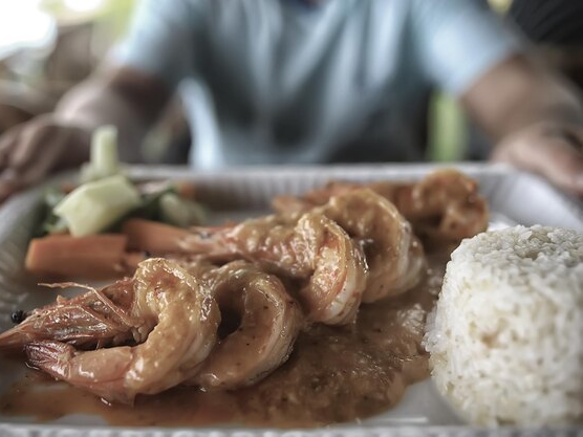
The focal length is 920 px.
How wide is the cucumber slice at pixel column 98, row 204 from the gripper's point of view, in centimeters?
2.3
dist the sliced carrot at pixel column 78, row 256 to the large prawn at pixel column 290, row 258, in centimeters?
11.2
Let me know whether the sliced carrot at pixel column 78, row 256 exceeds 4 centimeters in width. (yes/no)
no
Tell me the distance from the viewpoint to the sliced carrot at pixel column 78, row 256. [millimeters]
422
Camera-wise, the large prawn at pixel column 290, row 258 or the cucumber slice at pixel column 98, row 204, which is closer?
large prawn
